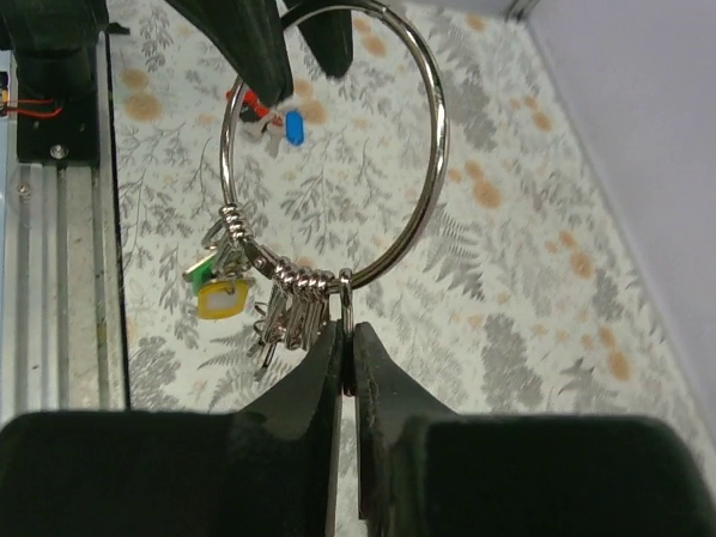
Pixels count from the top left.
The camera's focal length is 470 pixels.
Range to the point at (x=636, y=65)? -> roughly 0.723m
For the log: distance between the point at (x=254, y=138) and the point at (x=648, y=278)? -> roughly 0.616m
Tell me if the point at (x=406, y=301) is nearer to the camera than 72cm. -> yes
